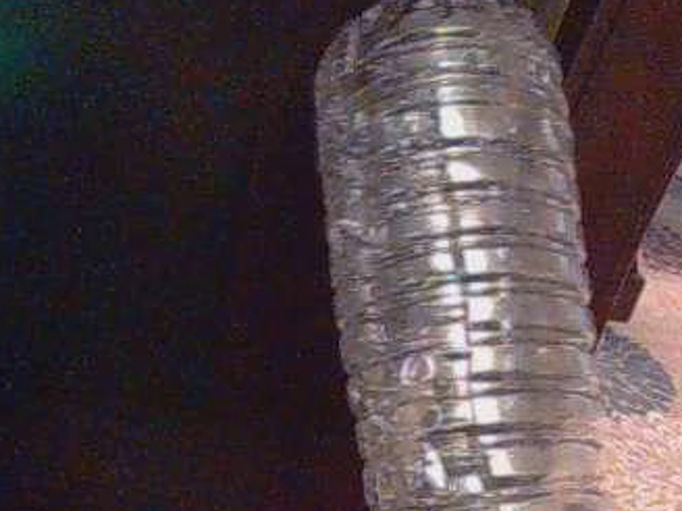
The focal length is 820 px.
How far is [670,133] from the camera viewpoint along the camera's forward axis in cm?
34.2

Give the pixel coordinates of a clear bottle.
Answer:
[458, 323]

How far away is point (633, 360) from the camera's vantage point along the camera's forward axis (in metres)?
1.315

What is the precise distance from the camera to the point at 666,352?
4.545 ft

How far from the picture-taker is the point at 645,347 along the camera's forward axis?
4.534 feet

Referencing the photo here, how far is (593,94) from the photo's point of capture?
33.5cm
